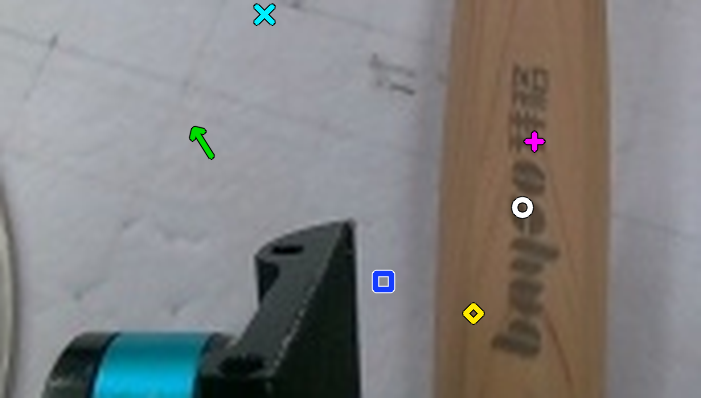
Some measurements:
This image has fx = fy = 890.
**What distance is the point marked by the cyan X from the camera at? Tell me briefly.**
Approximately 15.5 centimetres.

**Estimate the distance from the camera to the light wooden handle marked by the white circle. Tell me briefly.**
Depth: 11.5 centimetres.

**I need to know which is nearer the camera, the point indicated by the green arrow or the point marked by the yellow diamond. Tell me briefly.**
The point marked by the yellow diamond, I think.

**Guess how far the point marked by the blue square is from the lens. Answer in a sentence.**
It's about 13.6 centimetres away.

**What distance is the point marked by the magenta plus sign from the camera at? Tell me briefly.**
Maybe 11.7 centimetres.

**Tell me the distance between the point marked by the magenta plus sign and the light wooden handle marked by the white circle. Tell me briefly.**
Looks like 0.9 centimetres.

